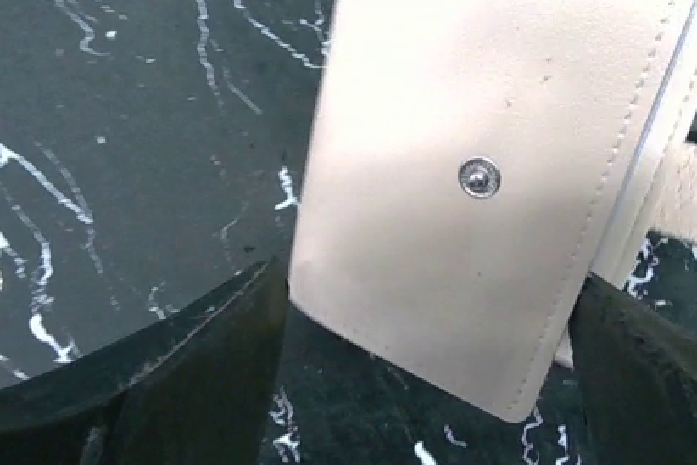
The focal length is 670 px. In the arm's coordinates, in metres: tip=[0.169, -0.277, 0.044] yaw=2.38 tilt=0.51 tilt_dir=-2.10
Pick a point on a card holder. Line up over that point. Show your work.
Card holder: pixel (496, 129)
Where the gripper would land: (424, 285)
Error right in the image ≈ 0.015 m
Error up in the image ≈ 0.038 m
Image right, in the arm's axes = (cos(yaw), sin(yaw)) = (cos(2.38), sin(2.38)) = (-0.724, 0.690)
Image up, in the arm's axes = (-sin(yaw), cos(yaw)) = (-0.690, -0.724)
Move = error right × image right + error up × image up = 0.015 × (-0.724, 0.690) + 0.038 × (-0.690, -0.724) = (-0.037, -0.017) m
Target = tip + move = (0.169, -0.277) + (-0.037, -0.017) = (0.132, -0.294) m
Distance to move = √((-0.037)² + (-0.017)²) = 0.041 m
Lined up already (within 0.02 m)? 0.041 ≥ 0.02, so no
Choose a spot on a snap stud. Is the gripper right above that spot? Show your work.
Snap stud: pixel (482, 179)
Where the gripper would land: (424, 285)
Error right in the image ≈ 0.013 m
Error up in the image ≈ 0.027 m
Image right, in the arm's axes = (cos(yaw), sin(yaw)) = (cos(2.38), sin(2.38)) = (-0.724, 0.690)
Image up, in the arm's axes = (-sin(yaw), cos(yaw)) = (-0.690, -0.724)
Move = error right × image right + error up × image up = 0.013 × (-0.724, 0.690) + 0.027 × (-0.690, -0.724) = (-0.028, -0.011) m
Target = tip + move = (0.169, -0.277) + (-0.028, -0.011) = (0.141, -0.288) m
Distance to move = √((-0.028)² + (-0.011)²) = 0.030 m
Lined up (within 0.02 m)? 0.030 ≥ 0.02, so no
